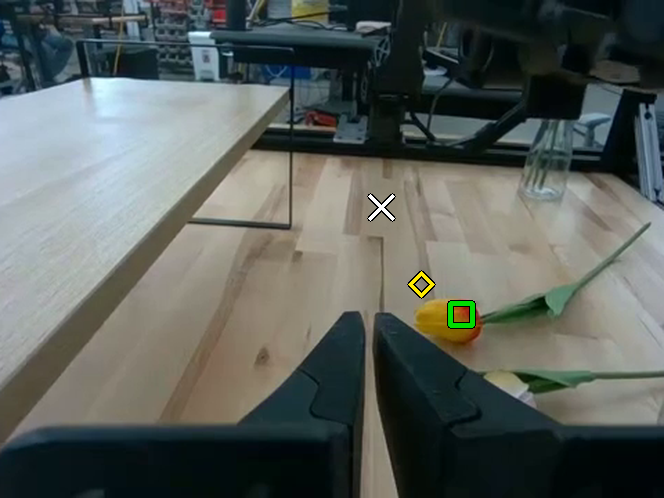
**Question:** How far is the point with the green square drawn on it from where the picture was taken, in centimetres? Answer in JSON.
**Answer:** {"result_cm": 32.2}

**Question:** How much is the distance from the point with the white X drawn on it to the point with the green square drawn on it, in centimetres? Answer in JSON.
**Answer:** {"result_cm": 23.6}

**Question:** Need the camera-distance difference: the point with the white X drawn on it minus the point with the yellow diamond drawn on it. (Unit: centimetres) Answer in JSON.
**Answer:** {"result_cm": 14.4}

